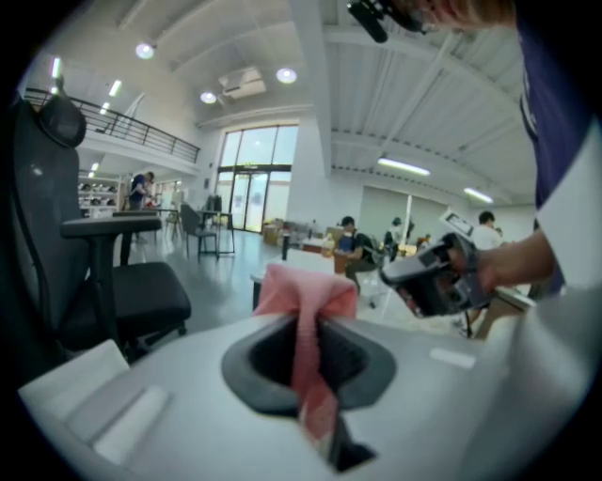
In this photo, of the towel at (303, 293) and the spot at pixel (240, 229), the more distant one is the spot at pixel (240, 229).
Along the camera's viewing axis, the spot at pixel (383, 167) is 3.40m out.
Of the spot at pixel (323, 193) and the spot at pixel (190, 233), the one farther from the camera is the spot at pixel (323, 193).
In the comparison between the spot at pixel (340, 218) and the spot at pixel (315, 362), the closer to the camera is the spot at pixel (315, 362).
